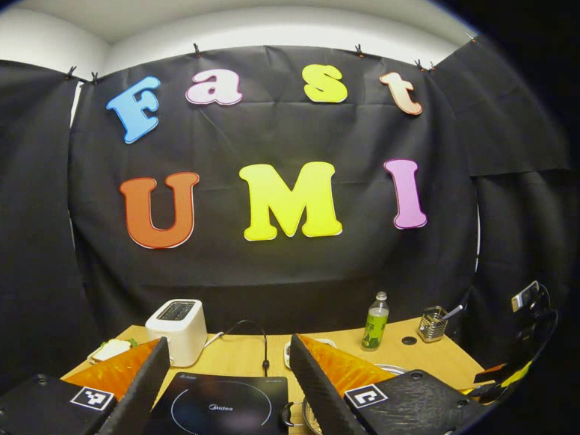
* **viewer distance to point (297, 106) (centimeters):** 82.2
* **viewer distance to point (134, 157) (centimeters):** 73.5
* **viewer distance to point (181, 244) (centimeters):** 74.4
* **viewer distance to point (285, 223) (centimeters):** 79.6
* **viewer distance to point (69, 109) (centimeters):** 61.2
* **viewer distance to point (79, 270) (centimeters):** 63.1
